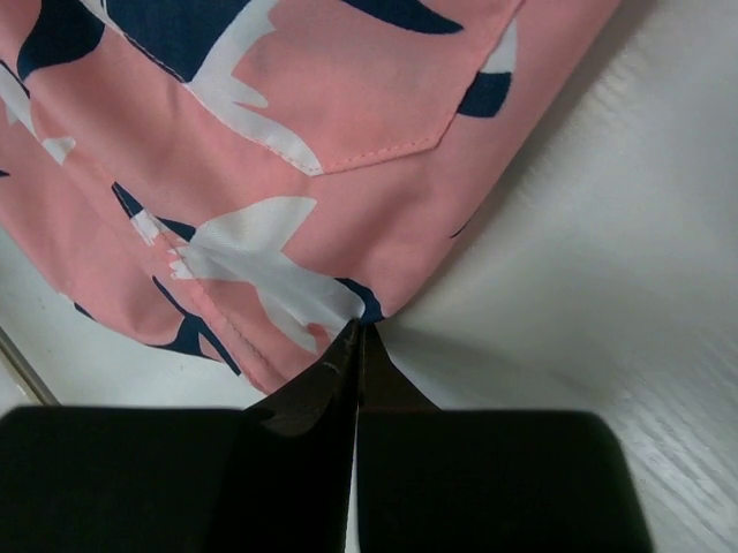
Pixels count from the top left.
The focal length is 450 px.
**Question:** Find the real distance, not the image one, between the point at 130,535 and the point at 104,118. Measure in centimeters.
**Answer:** 16.5 cm or so.

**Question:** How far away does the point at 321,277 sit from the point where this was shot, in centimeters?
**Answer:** 13.4 cm.

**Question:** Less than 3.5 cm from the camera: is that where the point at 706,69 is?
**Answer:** no

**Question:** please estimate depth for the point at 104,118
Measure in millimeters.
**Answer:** It's roughly 155 mm from the lens.

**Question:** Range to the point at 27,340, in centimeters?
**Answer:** The point at 27,340 sits about 32.3 cm away.

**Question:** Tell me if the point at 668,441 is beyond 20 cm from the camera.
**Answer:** no

